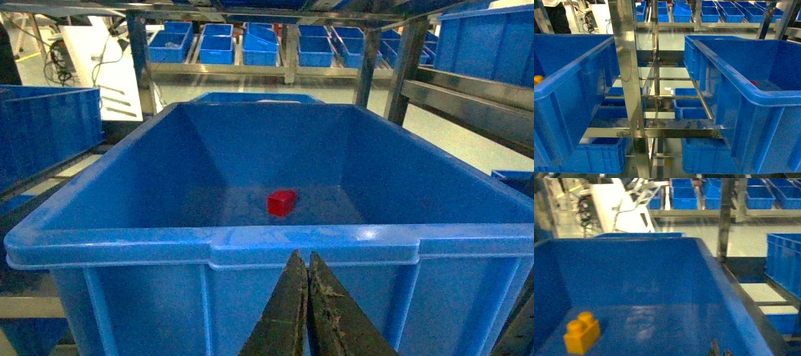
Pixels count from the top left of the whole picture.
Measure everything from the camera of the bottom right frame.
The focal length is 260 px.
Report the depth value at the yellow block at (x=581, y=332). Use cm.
45.9 cm
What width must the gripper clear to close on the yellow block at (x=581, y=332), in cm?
7.3 cm
